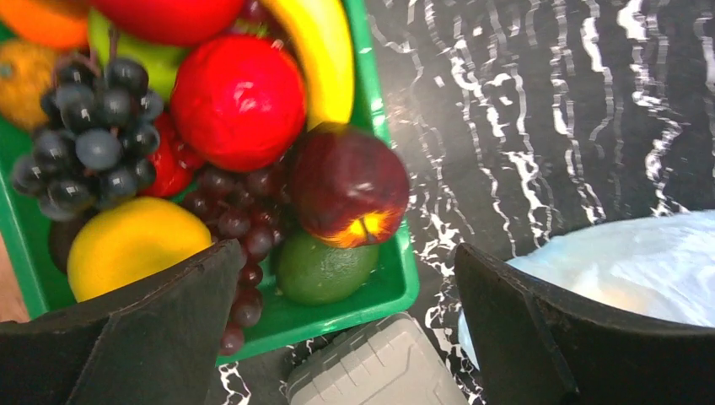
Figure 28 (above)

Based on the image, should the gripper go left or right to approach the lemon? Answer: Left.
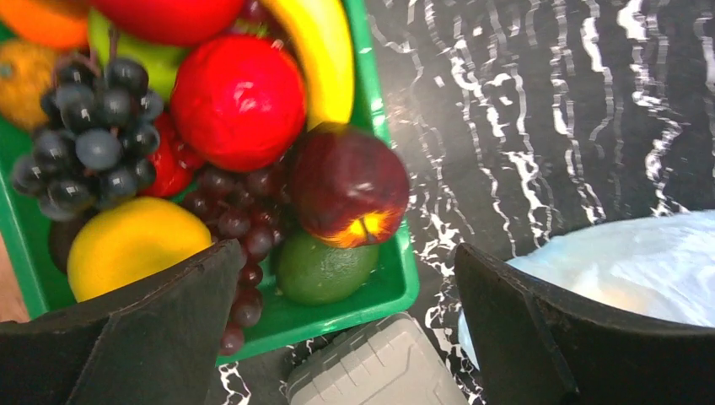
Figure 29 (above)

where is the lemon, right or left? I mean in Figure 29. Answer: Left.
